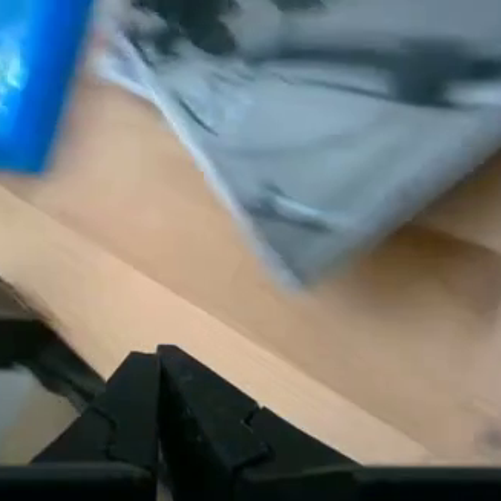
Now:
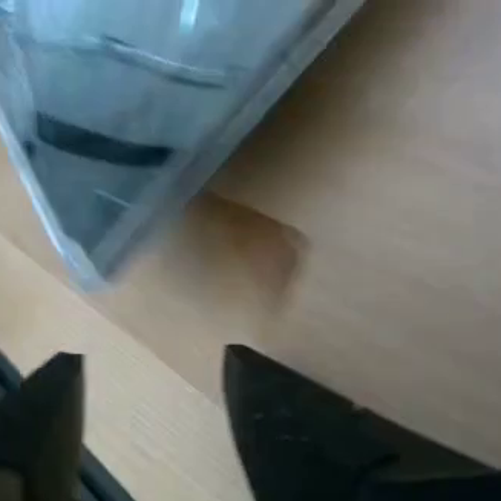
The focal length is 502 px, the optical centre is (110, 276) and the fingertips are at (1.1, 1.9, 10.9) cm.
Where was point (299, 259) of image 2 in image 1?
out of view
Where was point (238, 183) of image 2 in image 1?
[440, 215]
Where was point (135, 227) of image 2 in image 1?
[349, 236]
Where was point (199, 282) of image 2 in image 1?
[382, 307]
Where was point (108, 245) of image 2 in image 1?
[315, 253]
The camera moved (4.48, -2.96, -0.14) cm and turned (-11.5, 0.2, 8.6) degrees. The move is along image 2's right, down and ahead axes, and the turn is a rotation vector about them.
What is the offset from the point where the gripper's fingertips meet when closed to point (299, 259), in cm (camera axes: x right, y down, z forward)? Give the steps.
Same point in image 1: out of view, so can't triangulate
Depth by eye ≈ 10.7 cm
Right of the camera = (x − centre x) × depth ÷ focal length = (299 − 110) × 10.7 ÷ 502 = 4.0 cm
Down from the camera = (y − centre y) × depth ÷ focal length = (259 − 276) × 10.7 ÷ 502 = -0.4 cm
From the fingertips = (right, down, depth) − fingertips = (4.0, -0.4, 10.7) − (1.1, 1.9, 10.9) = (2.9, -2.3, -0.2) cm
Between the fingers? no
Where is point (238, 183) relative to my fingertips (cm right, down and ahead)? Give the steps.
Same point in image 1: (440, 215)
Lens distortion: small
With the camera's turn undone = (440, 215) rotated by (11.5, -0.2, -8.6) degrees = (435, 57)
Disparity in x = 435 − 238 = 197 px
Pixels from centre = 435 − 110 = 325 px
Depth = (focal length × move right − pixels from centre × move ahead) ÷ disparity = (502 × 4.48 − 325 × (-0.14)) ÷ 197 = (2248.96 − (-45.5)) ÷ 197 = 2294.46 ÷ 197 = 11.6 cm
Right of the camera = (x − centre x) × depth ÷ focal length = (238 − 110) × 11.6 ÷ 502 = 3.0 cm
Down from the camera = (y − centre y) × depth ÷ focal length = (183 − 276) × 11.6 ÷ 502 = -2.1 cm
From the fingertips = (right, down, depth) − fingertips = (3.0, -2.1, 11.6) − (1.1, 1.9, 10.9) = (1.9, -4.0, 0.7) cm
Between the fingers? no
